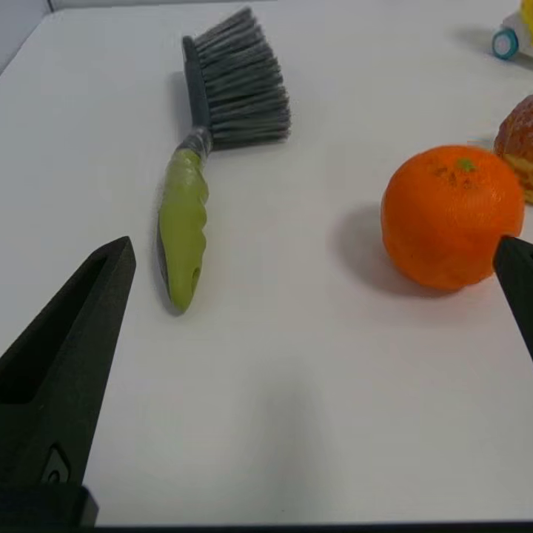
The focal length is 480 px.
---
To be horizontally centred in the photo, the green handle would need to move right.
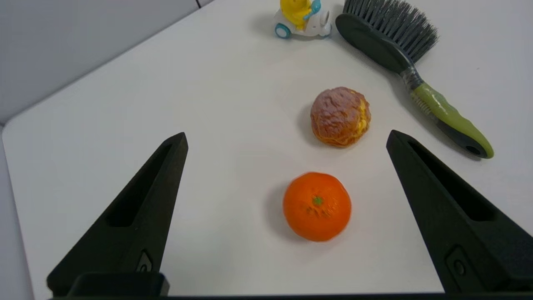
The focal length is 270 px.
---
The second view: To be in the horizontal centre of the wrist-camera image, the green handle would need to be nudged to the left.
